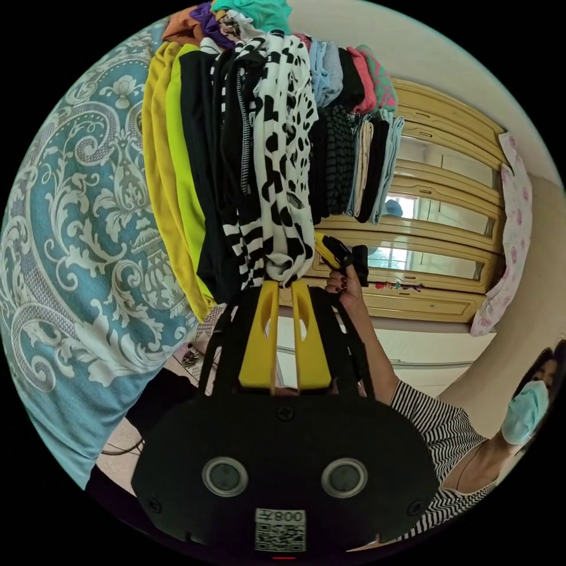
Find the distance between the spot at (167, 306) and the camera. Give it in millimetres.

204 mm.

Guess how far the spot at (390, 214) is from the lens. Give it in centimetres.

109.2 cm.

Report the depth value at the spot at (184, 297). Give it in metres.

0.231 m.

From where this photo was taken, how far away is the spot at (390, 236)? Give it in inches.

47.5 in.

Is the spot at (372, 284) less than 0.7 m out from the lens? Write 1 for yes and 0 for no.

0

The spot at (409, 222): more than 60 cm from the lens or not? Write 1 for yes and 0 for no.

1

